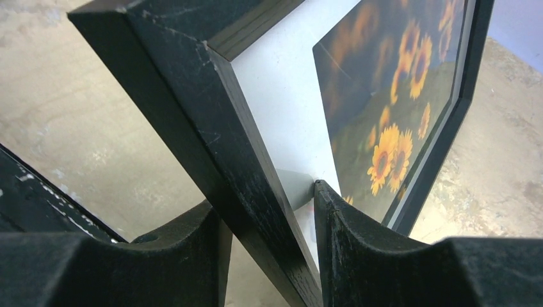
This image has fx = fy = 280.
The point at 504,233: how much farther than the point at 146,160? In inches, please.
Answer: 3.2 inches
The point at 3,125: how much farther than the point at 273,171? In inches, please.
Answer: 7.2 inches
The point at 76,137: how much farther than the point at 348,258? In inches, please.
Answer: 9.1 inches
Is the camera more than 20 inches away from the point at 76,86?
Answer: no
